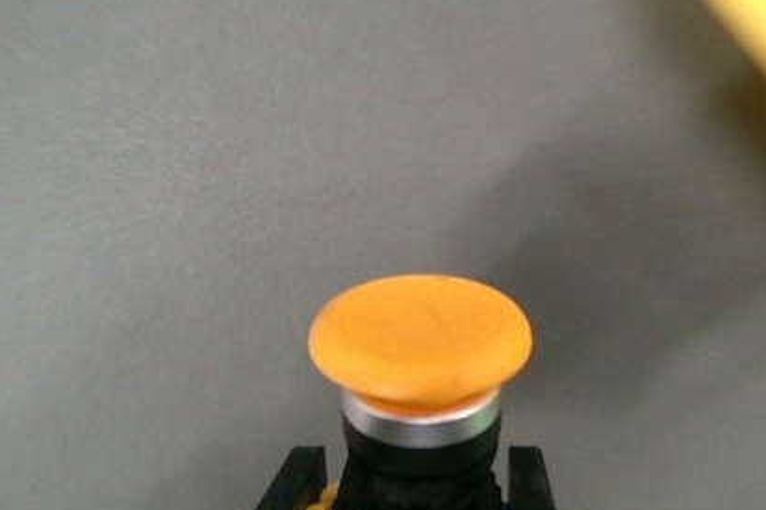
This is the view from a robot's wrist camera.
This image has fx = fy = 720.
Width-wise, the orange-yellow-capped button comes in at 4.0 centimetres.
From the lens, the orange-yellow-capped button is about 12.5 centimetres away.
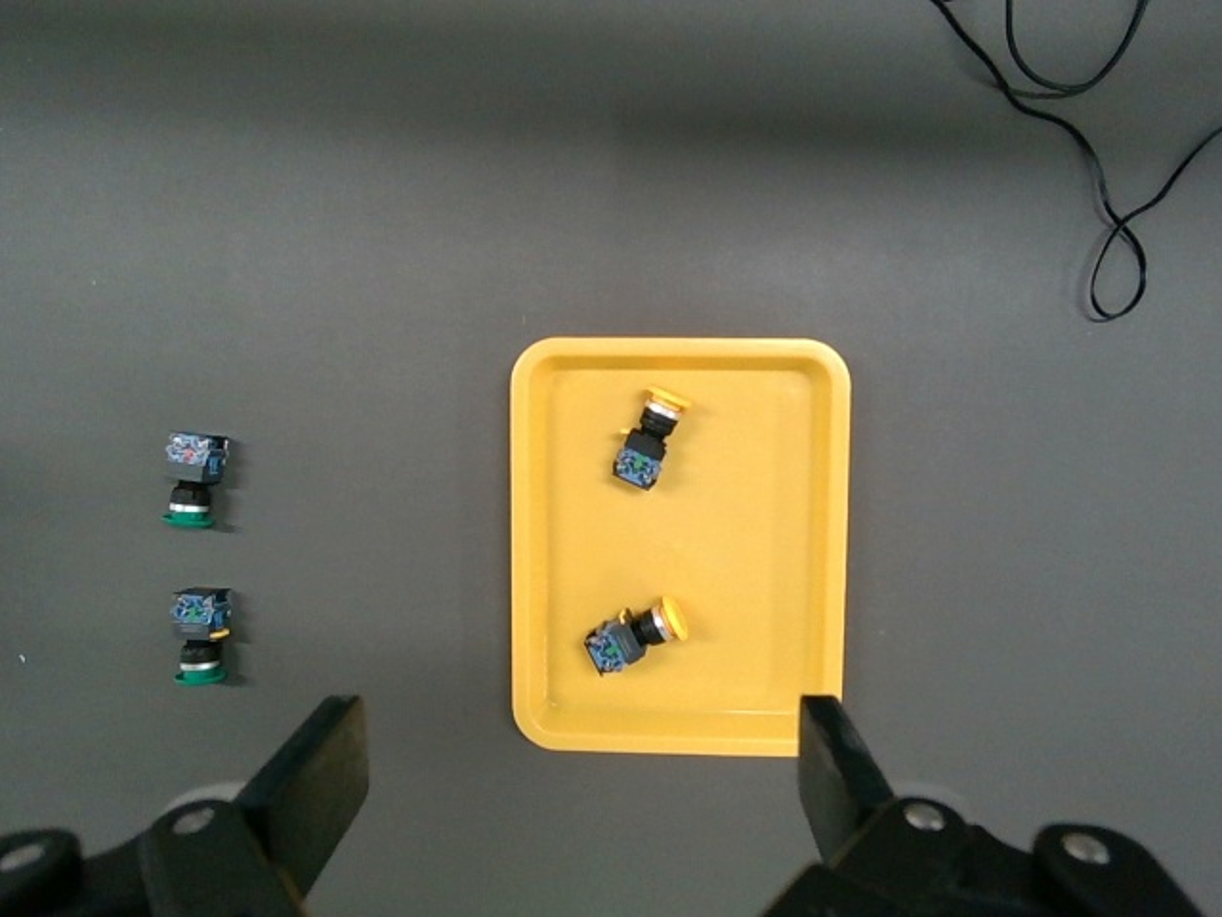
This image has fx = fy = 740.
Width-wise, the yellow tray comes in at 26.3 centimetres.
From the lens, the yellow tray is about 60.6 centimetres away.
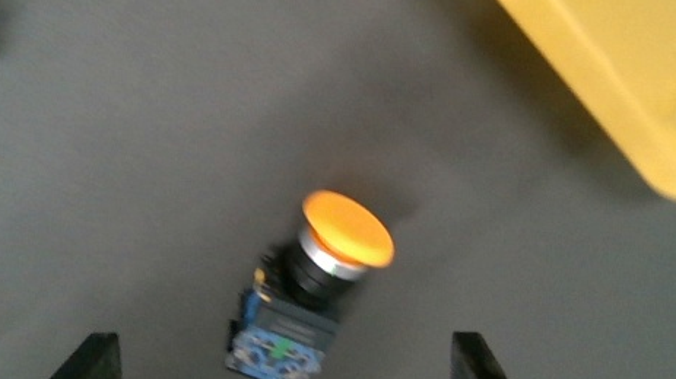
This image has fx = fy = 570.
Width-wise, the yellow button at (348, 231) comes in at 3.8 centimetres.
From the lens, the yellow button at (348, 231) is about 20.1 centimetres away.
